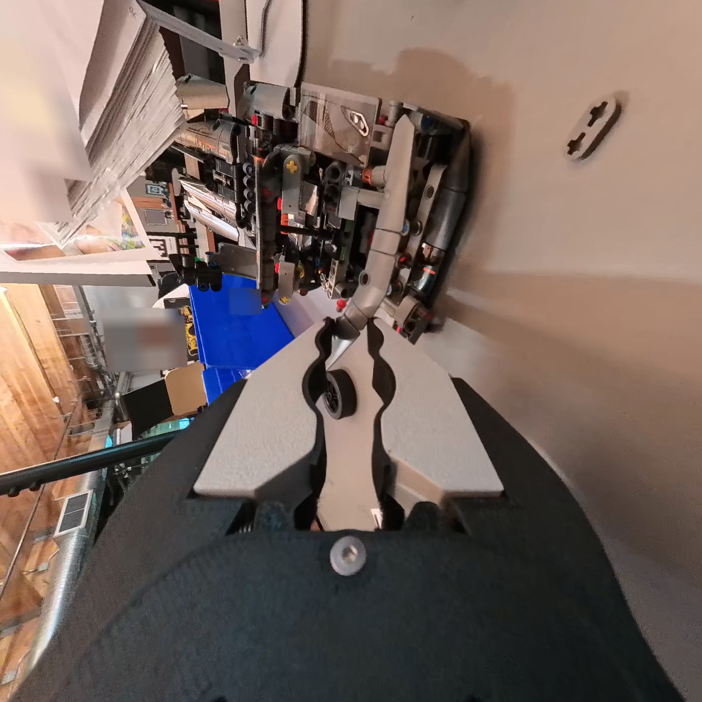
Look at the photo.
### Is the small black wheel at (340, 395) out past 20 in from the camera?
No

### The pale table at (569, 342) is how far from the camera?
4 in

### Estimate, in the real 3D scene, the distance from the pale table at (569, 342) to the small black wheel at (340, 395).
7 in

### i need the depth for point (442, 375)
4 in

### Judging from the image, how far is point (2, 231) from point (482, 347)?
17 in

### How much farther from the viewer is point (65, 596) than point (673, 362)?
136 in

